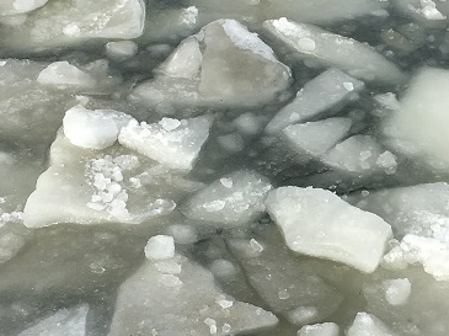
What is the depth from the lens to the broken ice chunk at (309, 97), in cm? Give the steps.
Edge pixels: (265, 132), (363, 83)
True size across the view ≈ 30.5 cm
Size in pixels = √((363 − 265)² + (132 − 83)²) = 110 px
Focal length ≈ 940 px
Distance from the camera = focal length × true size / size in pixels = 940 × 30.5 / 110 = 260.6 cm
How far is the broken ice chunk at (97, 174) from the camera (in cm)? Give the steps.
Edge pixels: (37, 178), (175, 208)
True size across the view ≈ 33.7 cm
Size in pixels = √((175 − 37)² + (208 − 178)²) = 141 px
Distance from the camera = focal length × true size / size in pixels = 940 × 33.7 / 141 = 224.7 cm
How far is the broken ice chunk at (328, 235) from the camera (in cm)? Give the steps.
Edge pixels: (264, 201), (391, 238)
True size across the view ≈ 29.5 cm
Size in pixels = √((391 − 264)² + (238 − 201)²) = 132 px
Distance from the camera = focal length × true size / size in pixels = 940 × 29.5 / 132 = 210.1 cm
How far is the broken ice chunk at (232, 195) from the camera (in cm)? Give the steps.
Edge pixels: (192, 223), (267, 179)
True size across the view ≈ 20.9 cm
Size in pixels = √((267 − 192)² + (223 − 179)²) = 87 px
Distance from the camera = focal length × true size / size in pixels = 940 × 20.9 / 87 = 225.8 cm
